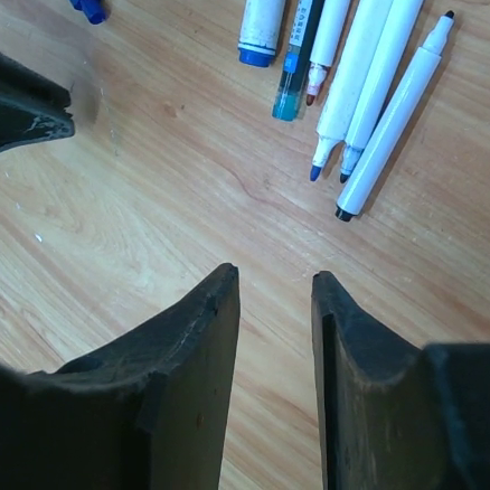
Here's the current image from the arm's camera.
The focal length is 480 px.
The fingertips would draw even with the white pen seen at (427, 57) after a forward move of 6.8 cm.
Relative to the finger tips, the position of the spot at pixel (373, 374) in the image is lower.
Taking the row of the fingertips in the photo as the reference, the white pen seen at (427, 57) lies above it.
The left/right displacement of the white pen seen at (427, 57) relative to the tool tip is 5.3 cm right.
